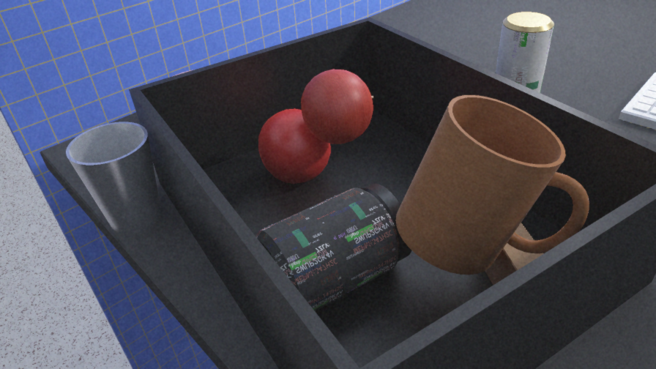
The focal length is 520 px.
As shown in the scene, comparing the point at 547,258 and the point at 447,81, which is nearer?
the point at 547,258

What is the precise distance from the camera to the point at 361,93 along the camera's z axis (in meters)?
0.483

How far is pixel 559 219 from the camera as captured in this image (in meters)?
0.487

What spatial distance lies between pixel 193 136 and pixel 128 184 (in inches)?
4.39

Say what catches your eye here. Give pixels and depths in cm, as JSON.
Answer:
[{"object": "jar", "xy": [337, 243], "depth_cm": 39.7}, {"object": "mug", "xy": [484, 187], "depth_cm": 33.5}, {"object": "cup", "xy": [119, 177], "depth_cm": 48.0}]

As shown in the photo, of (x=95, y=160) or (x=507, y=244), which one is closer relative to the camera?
(x=507, y=244)

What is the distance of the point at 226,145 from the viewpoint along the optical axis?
0.609 meters

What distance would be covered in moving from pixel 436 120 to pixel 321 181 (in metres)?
0.149

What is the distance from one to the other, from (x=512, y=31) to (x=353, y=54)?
0.189 meters

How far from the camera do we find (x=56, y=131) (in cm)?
74.7

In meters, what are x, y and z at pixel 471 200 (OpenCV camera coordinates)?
(0.095, 0.011, 0.343)

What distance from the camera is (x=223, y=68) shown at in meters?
0.558

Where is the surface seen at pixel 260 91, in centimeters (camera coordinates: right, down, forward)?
(-7.8, -10.7, 59.8)

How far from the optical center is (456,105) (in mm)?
371

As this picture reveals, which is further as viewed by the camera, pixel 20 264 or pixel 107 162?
pixel 20 264

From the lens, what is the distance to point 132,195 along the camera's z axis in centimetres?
49.9

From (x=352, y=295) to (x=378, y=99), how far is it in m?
0.316

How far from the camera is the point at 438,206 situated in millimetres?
359
